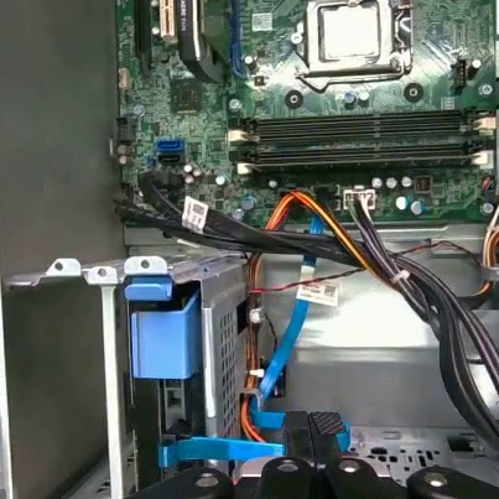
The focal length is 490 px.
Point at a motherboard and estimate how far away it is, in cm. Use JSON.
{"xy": [326, 68], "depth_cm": 31.0}
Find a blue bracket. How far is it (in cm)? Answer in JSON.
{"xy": [197, 448], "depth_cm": 18.6}
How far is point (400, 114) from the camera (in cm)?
30.4
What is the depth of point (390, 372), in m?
0.335
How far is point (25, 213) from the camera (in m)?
0.232
